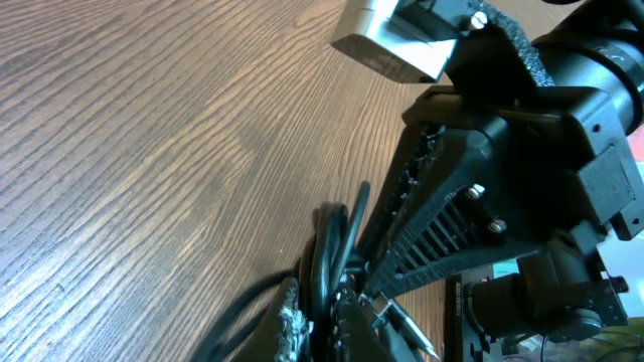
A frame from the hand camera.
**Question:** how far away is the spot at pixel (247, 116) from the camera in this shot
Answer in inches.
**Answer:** approximately 14.4 inches

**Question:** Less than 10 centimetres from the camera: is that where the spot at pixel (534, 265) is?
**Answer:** no

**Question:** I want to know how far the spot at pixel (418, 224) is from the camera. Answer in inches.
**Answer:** approximately 5.3 inches

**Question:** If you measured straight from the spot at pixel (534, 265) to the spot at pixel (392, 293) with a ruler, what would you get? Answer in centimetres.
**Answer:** approximately 25.3 centimetres

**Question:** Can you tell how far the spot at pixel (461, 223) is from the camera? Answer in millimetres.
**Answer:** approximately 140 millimetres

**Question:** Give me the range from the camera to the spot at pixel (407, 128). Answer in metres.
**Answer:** approximately 0.169 metres

